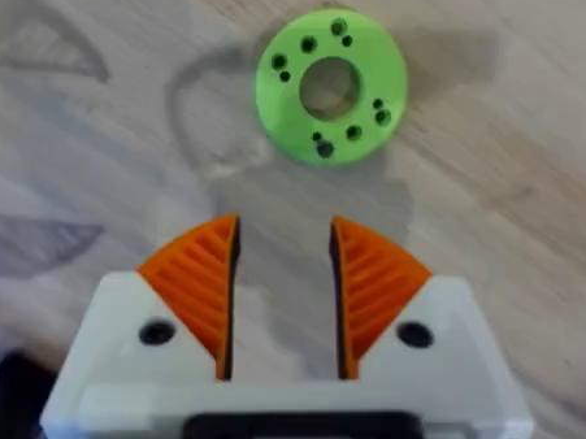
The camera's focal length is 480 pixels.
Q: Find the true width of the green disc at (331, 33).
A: About 8.7 cm across.
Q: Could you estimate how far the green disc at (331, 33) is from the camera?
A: I'd estimate 26.8 cm.
